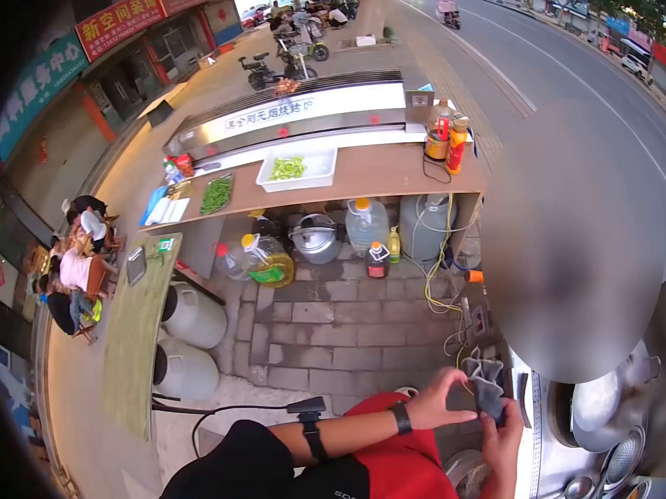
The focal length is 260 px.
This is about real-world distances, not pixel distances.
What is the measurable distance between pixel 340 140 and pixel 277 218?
29.24 inches

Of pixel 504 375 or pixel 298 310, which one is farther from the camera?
pixel 298 310

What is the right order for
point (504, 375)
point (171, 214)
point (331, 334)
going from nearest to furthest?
1. point (504, 375)
2. point (171, 214)
3. point (331, 334)

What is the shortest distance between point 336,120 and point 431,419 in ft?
3.751

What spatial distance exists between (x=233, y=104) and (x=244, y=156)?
0.341 meters

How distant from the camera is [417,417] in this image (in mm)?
348

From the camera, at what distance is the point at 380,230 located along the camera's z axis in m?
1.518

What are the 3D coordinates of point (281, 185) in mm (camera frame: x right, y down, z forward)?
(-227, -275, 1070)

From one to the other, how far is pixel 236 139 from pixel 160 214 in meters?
0.582

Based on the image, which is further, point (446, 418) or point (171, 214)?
point (171, 214)

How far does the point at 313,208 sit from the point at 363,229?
36.9 centimetres

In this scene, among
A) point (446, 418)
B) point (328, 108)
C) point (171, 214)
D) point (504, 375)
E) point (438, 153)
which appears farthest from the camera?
point (171, 214)

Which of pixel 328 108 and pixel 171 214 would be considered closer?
pixel 328 108

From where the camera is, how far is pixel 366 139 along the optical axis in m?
1.075

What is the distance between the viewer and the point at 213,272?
176.0 cm

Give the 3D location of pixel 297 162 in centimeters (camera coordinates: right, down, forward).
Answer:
(-17.2, -39.8, 112.5)

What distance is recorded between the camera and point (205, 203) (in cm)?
111.7

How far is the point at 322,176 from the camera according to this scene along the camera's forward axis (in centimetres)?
98.7

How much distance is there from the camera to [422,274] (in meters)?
1.564

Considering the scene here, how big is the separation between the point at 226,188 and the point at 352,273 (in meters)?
0.962

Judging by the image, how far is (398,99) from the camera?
95.8 centimetres

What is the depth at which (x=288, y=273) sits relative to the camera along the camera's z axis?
5.519ft

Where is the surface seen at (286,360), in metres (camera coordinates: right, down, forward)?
(-0.299, 0.678, 1.448)
